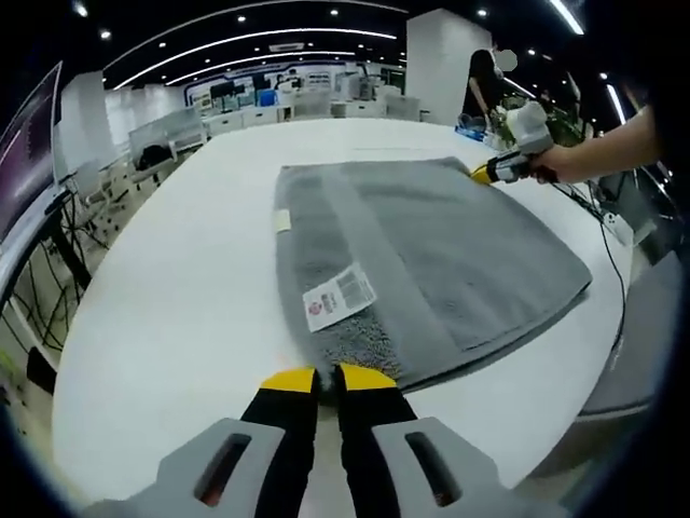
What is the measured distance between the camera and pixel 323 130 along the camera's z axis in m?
0.67

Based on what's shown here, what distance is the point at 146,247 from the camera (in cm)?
22.2

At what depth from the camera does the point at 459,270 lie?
176 mm

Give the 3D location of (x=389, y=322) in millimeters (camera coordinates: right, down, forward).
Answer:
(34, 38, 143)

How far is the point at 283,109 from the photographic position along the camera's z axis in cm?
219.5

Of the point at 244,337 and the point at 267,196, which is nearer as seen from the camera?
the point at 244,337

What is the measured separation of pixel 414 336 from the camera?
13.4 cm

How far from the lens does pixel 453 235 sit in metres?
0.21

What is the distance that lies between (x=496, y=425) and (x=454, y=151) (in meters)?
0.66

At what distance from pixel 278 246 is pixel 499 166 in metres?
0.35

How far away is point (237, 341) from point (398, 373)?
4.22 inches

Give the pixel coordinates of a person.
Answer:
[484, 81]

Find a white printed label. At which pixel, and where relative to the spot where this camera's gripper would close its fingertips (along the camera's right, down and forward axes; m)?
[340, 297], offset (0.004, -0.026, 0.035)

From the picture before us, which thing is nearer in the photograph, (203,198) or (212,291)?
(212,291)

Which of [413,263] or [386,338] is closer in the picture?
[386,338]

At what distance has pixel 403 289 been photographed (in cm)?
16.3

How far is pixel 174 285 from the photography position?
177 millimetres

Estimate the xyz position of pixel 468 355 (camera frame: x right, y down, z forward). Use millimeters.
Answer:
(84, 60, 121)

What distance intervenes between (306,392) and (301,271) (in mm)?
109

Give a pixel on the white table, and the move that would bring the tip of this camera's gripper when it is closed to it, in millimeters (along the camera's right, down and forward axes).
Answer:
(183, 281), offset (-143, -33, 57)

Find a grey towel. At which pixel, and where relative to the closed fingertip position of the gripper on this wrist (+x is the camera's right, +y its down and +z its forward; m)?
(431, 248), offset (0.089, -0.063, 0.073)
